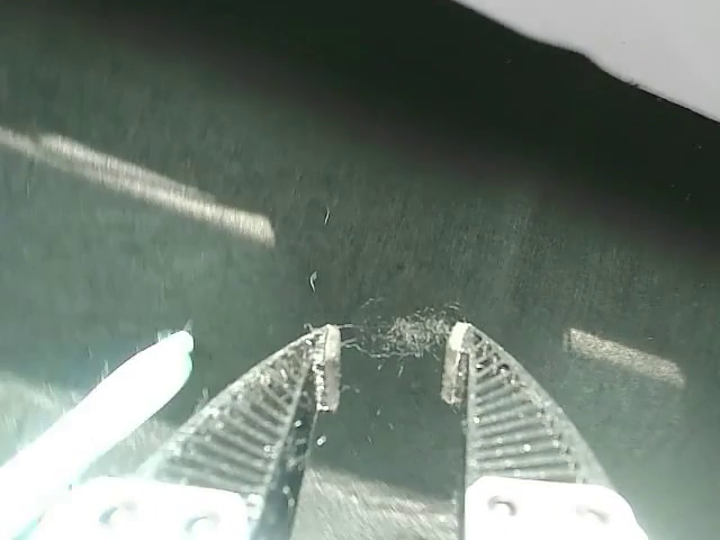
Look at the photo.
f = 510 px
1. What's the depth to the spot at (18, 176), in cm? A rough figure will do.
~27 centimeters
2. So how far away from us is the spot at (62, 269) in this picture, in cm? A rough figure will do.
~26 centimeters
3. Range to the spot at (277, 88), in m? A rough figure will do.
~0.30 meters
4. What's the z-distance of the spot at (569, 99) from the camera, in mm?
~333 millimeters
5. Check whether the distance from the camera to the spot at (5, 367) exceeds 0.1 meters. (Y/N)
Y
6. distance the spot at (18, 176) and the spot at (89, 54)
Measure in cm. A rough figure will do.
~8 centimeters
